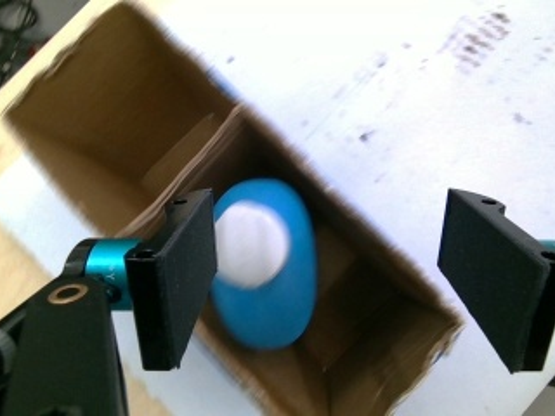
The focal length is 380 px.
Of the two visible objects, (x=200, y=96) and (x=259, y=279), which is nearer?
(x=259, y=279)

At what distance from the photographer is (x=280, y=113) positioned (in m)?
0.360

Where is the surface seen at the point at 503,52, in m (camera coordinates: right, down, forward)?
(0.214, -0.147, 0.343)

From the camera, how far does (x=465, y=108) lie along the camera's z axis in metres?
0.339

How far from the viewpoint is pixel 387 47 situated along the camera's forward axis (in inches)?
14.07

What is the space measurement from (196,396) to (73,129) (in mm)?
238

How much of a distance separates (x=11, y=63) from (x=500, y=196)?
52.27 inches

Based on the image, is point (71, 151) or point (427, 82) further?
point (427, 82)

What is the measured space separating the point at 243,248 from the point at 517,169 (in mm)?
292

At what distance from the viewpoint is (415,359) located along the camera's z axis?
0.193m

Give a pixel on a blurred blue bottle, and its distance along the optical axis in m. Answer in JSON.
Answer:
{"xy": [266, 260], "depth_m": 0.151}

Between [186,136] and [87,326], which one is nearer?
[87,326]

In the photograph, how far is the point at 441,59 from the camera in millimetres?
349

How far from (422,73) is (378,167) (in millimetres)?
101

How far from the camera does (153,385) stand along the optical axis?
0.335m

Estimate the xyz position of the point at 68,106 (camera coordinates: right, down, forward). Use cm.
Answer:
(-12.9, -6.3, 23.8)

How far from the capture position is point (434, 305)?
0.706 ft

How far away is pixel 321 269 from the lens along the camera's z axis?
330 mm
